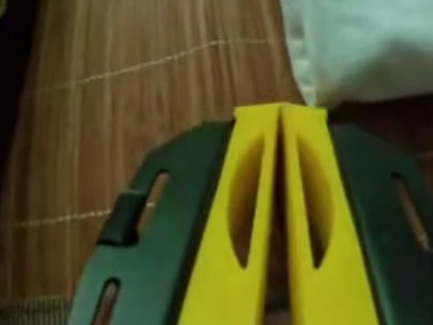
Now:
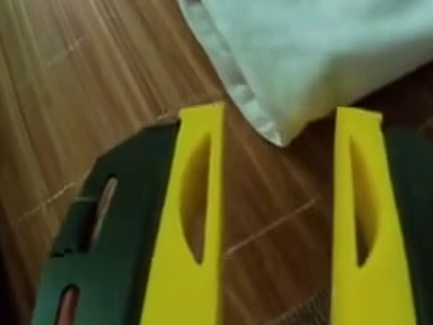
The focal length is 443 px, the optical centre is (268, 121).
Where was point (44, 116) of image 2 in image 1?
[109, 8]
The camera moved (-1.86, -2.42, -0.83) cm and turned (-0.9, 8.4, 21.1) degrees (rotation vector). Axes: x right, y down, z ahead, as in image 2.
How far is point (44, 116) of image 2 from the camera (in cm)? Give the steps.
Same point in image 1: (109, 8)
Lens distortion: too large to triangulate
Depth by eye ≈ 25.0 cm
